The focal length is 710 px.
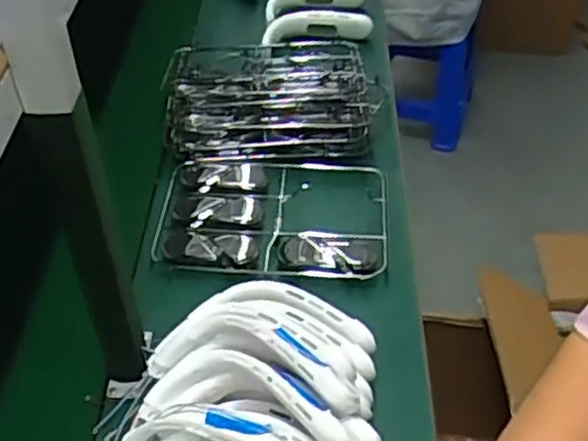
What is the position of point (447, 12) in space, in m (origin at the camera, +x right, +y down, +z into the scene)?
(0.487, -0.660, 2.340)

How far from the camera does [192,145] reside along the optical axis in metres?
1.195

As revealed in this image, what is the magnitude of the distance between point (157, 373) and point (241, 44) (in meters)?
0.851

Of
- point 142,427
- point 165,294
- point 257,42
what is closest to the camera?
point 142,427

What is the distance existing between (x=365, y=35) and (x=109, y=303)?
916 mm

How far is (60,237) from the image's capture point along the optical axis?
0.745 metres

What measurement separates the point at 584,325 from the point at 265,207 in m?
0.703

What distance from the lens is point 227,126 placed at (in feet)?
4.004

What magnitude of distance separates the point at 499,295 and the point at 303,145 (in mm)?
559

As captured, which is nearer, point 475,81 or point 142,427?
point 142,427

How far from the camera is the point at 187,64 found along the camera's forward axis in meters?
1.395

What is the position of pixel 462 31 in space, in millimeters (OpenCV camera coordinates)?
(546, -615, 2395)

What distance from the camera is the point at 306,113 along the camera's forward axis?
123.1 cm

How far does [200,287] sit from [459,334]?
68.9 centimetres

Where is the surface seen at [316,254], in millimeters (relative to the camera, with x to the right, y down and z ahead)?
(32, 50, 1037)

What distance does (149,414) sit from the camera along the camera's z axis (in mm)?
751

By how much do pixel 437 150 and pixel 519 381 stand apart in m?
1.392

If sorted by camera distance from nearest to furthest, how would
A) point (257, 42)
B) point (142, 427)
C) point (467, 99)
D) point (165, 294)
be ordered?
point (142, 427), point (165, 294), point (257, 42), point (467, 99)

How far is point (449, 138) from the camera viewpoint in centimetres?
271.7

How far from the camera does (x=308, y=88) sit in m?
1.281

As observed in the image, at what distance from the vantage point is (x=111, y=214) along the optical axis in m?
0.761

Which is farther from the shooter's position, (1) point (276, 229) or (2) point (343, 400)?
(1) point (276, 229)

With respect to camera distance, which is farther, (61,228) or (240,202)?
(240,202)
